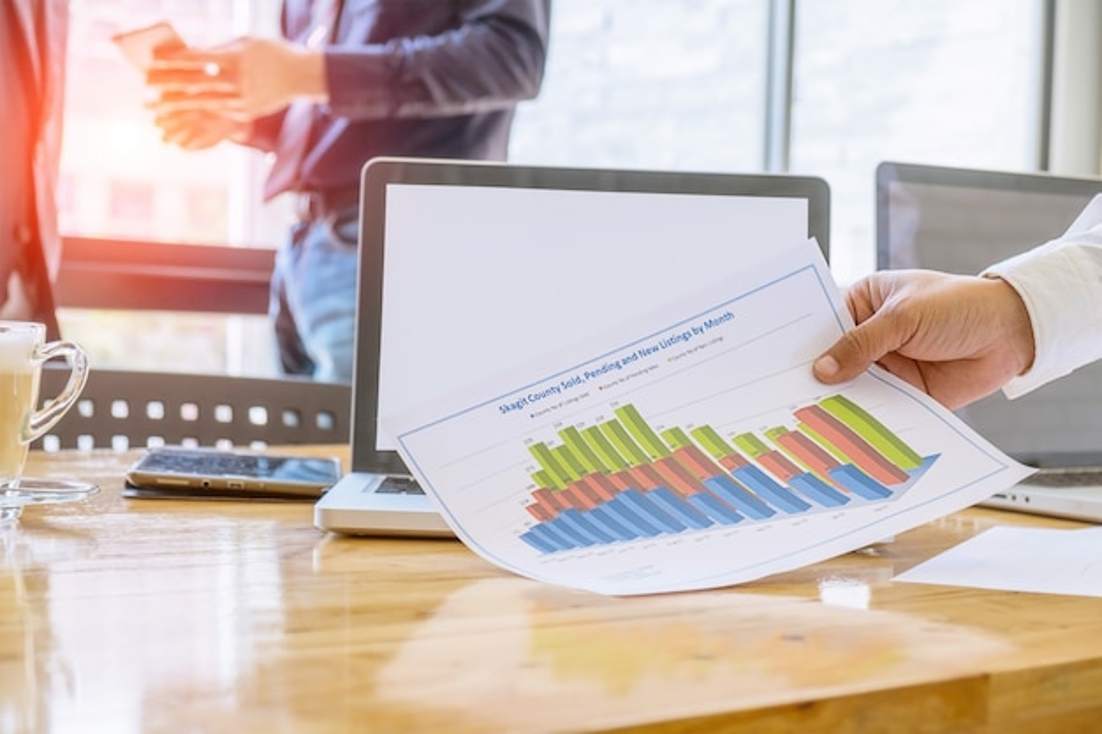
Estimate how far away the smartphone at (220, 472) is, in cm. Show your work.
Edge pixels: (132, 466), (337, 481)
Actual span across the view: about 15.8 cm
Span in the image = sqrt((337 - 132)^2 + (481 - 466)^2) = 206 px
Focal length: about 1200 px
Depth = focal length * actual span / span in the image = 1200 * 15.8 / 206 = 92.0 cm
